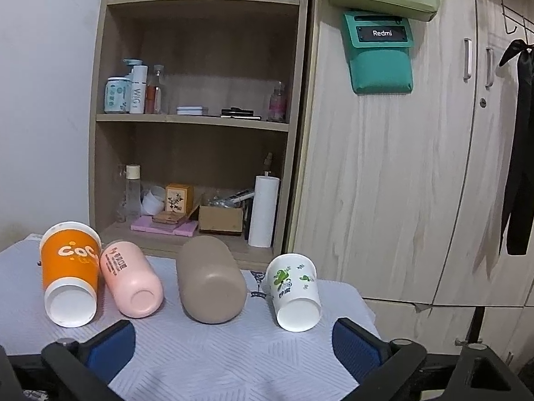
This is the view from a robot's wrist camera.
If every pixel's x is replaced by the image width minus x, which side of the taupe cup seen at (209, 280) does the orange cup seen at (69, 277) land on, right or left?
1) right 2) left
1) right
Camera's view: is leftward or rightward the way to push the orange cup seen at (69, 277) so it ends up touching the taupe cup seen at (209, 280)?
1) rightward 2) leftward
1) rightward
